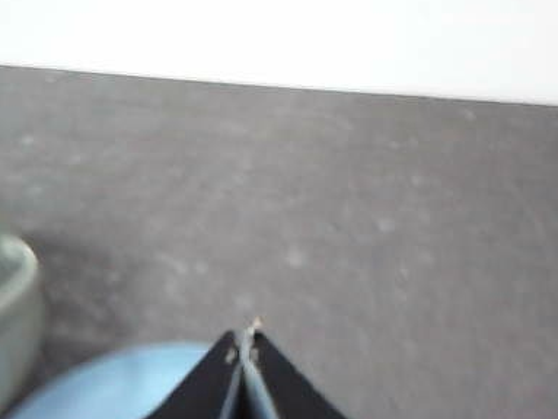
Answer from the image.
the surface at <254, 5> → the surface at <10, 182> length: 34.7 cm.
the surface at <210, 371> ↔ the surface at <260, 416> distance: 1.2 cm.
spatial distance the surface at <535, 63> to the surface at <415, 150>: 18.3 cm.
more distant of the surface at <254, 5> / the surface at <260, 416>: The surface at <254, 5>.
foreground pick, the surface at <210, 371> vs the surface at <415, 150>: The surface at <210, 371>.
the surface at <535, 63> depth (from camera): 72.8 cm.
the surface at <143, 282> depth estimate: 50.3 cm.
